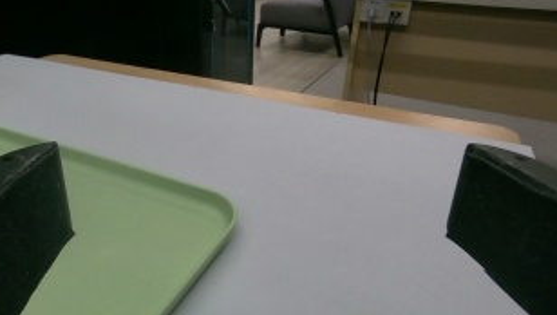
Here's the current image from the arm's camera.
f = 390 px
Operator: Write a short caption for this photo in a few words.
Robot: Green tray on a white tabletop
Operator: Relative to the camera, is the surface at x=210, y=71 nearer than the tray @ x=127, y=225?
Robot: nope
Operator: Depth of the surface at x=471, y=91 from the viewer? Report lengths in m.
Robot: 1.61 metres
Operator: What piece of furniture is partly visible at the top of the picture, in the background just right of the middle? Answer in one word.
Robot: Chair
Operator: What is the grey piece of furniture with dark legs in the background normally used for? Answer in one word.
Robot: Sitting
